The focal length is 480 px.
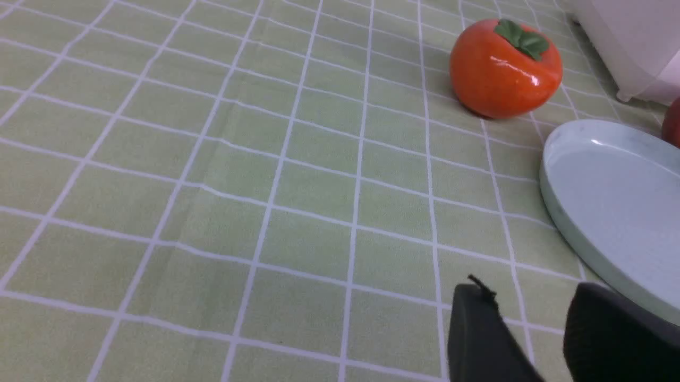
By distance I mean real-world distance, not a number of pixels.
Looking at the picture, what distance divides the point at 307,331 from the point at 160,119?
0.146 meters

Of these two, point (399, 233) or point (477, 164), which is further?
point (477, 164)

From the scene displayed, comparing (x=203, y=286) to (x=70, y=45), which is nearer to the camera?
(x=203, y=286)

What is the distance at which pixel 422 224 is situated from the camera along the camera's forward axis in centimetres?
27.1

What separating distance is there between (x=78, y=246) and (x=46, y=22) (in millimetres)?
173

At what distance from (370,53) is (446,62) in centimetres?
7.1

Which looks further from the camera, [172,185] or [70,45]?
[70,45]

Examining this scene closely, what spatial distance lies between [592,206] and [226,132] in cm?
23.9

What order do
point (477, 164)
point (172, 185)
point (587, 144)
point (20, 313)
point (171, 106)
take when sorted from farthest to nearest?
1. point (587, 144)
2. point (477, 164)
3. point (171, 106)
4. point (172, 185)
5. point (20, 313)

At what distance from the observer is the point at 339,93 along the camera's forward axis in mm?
333

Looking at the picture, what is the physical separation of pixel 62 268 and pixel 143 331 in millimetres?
43

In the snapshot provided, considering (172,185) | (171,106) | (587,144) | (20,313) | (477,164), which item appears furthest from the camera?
(587,144)

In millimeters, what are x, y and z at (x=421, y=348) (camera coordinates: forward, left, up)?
(218, -35, -69)

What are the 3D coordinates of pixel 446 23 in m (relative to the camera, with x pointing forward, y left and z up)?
(0.464, -0.099, 0.168)

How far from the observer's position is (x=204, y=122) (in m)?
0.276

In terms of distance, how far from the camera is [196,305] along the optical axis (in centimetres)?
19.9

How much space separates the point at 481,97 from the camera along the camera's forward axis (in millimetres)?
341

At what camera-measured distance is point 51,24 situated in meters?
0.295

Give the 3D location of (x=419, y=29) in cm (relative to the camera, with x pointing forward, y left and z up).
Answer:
(43.7, -6.9, 15.3)

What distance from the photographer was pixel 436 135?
0.331 metres

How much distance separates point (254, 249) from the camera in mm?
226

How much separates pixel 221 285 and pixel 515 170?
21.4cm

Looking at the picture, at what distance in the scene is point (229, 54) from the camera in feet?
1.079
